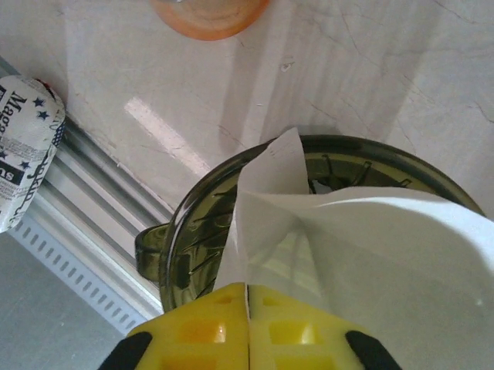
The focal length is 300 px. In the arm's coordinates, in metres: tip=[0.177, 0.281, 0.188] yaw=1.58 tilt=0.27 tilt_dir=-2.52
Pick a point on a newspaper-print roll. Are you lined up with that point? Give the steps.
Newspaper-print roll: pixel (23, 147)
Where the gripper would land: (278, 177)
Error right in the image ≈ -0.219 m
Error up in the image ≈ 0.030 m
Image right, in the arm's axes = (cos(yaw), sin(yaw)) = (cos(1.58), sin(1.58)) = (-0.009, 1.000)
Image up, in the arm's axes = (-sin(yaw), cos(yaw)) = (-1.000, -0.009)
Move = error right * image right + error up * image up = -0.219 * (-0.009, 1.000) + 0.030 * (-1.000, -0.009) = (-0.028, -0.219) m
Goal = tip + move = (0.177, 0.281) + (-0.028, -0.219) = (0.149, 0.062) m
Length of the move = sqrt((-0.028)^2 + (-0.219)^2) = 0.221 m
Lined up (within 0.02 m)? 0.221 >= 0.02, so no
